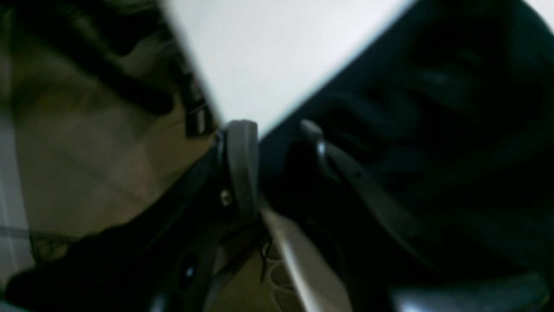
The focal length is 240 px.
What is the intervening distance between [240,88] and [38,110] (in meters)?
1.450

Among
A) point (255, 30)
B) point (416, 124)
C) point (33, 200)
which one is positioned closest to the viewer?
point (416, 124)

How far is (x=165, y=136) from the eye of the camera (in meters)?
1.005

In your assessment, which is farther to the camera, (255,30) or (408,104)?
(255,30)

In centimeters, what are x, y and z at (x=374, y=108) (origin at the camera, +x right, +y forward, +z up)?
(6.0, 14.8, 3.0)

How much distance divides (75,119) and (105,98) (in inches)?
6.68

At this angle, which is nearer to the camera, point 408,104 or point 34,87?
point 408,104

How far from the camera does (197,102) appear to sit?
911 millimetres

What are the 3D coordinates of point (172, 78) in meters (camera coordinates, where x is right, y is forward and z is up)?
(-0.427, 0.962, 0.315)

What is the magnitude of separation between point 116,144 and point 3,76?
0.771m

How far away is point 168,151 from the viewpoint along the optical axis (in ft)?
3.257

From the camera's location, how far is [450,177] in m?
0.140

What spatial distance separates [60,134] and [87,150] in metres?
0.171

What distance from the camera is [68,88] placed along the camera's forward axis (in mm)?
1103

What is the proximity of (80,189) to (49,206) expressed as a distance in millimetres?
171

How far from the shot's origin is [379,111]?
0.485 feet

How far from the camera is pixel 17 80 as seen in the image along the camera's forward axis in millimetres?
1150

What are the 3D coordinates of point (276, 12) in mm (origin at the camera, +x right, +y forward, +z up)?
(-1, 183, 111)

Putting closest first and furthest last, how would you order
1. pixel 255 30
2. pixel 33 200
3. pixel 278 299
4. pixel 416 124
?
1. pixel 416 124
2. pixel 255 30
3. pixel 278 299
4. pixel 33 200

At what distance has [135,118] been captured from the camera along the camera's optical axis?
103.7cm

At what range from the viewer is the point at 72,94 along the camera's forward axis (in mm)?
1095

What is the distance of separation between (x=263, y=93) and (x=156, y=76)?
39.38 inches
